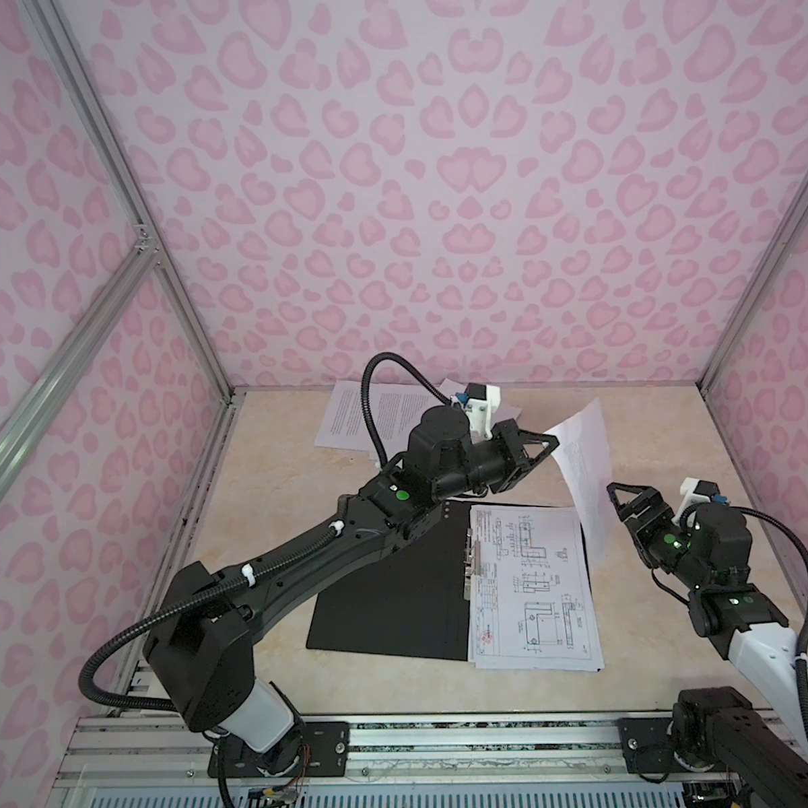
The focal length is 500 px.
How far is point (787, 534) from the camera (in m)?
0.71
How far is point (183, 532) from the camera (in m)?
1.03
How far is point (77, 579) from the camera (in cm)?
79.7
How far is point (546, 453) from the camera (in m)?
0.68
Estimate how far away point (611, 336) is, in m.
1.16
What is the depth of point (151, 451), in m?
0.99
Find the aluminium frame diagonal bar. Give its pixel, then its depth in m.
(143, 256), 0.906 m
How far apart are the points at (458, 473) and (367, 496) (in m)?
0.12
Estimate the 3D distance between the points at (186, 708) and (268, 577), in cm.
12.2
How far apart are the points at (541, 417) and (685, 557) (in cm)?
53.9
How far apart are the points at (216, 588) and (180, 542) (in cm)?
65.6
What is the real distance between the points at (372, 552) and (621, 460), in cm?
72.3
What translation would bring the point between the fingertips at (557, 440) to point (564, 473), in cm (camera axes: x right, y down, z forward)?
0.9, 4.5, -0.6
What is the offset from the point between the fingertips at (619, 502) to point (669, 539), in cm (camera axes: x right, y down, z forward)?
2.9, 3.5, -11.9
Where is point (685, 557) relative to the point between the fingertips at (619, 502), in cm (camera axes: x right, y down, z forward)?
3.7, 5.2, -14.9
